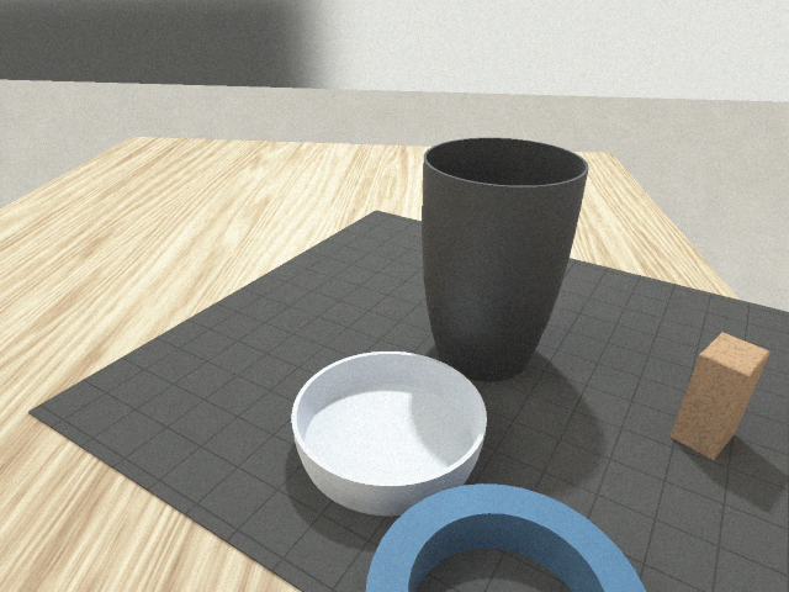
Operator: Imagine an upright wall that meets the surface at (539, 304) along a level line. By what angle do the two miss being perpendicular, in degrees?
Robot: 84
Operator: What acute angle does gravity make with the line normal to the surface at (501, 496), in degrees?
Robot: 0
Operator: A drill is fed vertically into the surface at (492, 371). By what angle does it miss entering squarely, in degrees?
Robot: 74
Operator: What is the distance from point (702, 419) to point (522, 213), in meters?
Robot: 0.15
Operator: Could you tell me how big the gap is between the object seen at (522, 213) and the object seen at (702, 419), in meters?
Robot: 0.08
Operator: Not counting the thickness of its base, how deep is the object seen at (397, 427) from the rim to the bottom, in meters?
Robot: 0.02
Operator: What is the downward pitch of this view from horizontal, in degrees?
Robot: 31
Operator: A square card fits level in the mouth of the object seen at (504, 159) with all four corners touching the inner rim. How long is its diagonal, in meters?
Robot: 0.09
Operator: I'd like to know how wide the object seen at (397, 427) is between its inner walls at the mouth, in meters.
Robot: 0.10
